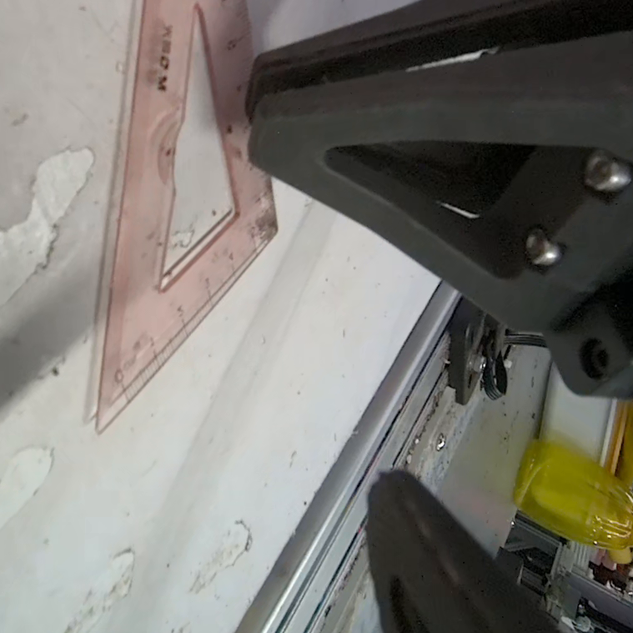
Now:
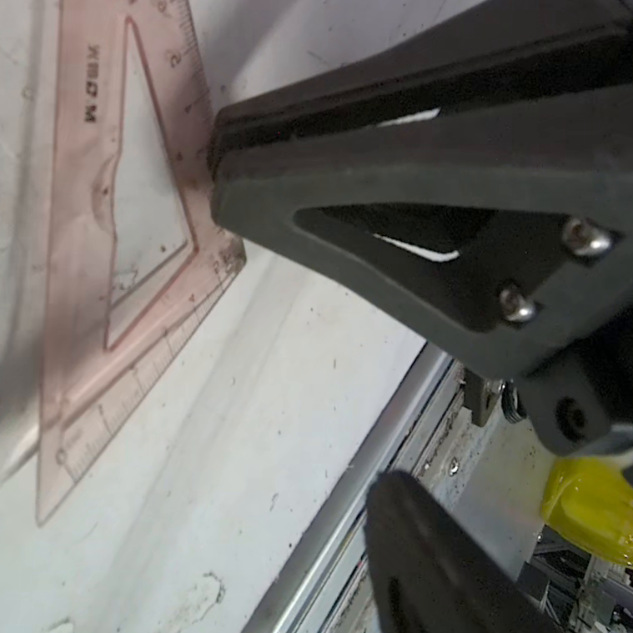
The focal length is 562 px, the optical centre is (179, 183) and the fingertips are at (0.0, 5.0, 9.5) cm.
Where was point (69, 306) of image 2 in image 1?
[136, 250]
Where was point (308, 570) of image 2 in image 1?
[317, 531]
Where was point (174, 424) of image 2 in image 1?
[217, 375]
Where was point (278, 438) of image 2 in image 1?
[297, 398]
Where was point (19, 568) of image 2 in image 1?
[93, 492]
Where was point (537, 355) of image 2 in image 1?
[563, 301]
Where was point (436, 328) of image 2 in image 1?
[463, 274]
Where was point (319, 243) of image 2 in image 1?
[349, 184]
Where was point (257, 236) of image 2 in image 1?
[291, 177]
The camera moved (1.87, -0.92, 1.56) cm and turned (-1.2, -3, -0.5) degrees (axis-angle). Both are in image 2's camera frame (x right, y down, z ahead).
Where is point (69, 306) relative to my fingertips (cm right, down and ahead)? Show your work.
Match in image 1: (136, 250)
Lens distortion: small
Without the rotation = (136, 250) rotated by (1.2, 3, 0.5) degrees = (165, 238)
Shift in x = 165 - 69 = 96 px
Pixels from centre = 165 - 179 = -14 px
Depth = (focal length * move right - pixels from centre * move ahead) / shift = (562 * 1.87 - (-14) * 1.56) / 96 = (1050.94 - (-21.84)) / 96 = 1072.78 / 96 = 11.2 cm
Right of the camera = (x - centre x) * depth / focal length = (69 - 179) * 11.2 / 562 = -2.2 cm
Down from the camera = (y - centre y) * depth / focal length = (306 - 183) * 11.2 / 562 = 2.5 cm
From the fingertips = (right, down, depth) - fingertips = (-2.2, 2.5, 11.2) - (0.0, 5.0, 9.5) = (-2.2, -2.5, 1.7) cm
Between the fingers? no
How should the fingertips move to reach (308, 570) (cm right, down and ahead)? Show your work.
Match in image 1: (317, 531)
Lens distortion: small
Without the rotation = (317, 531) rotated by (1.2, 3, 0.5) degrees = (344, 521)
Shift in y = 521 - 570 = -49 px
Pixels from centre = 521 - 183 = 338 px
Depth = (focal length * move down - pixels from centre * move ahead) / shift = (562 * (-0.92) - 338 * 1.56) / (-49) = (-517.04 - 527.28) / (-49) = -1044.32 / (-49) = 21.3 cm
Right of the camera: about 4.9 cm
Down from the camera: about 13.8 cm
From the fingertips = (right, down, depth) - fingertips = (4.9, 13.8, 21.3) - (0.0, 5.0, 9.5) = (4.9, 8.8, 11.8) cm
Between the fingers? no
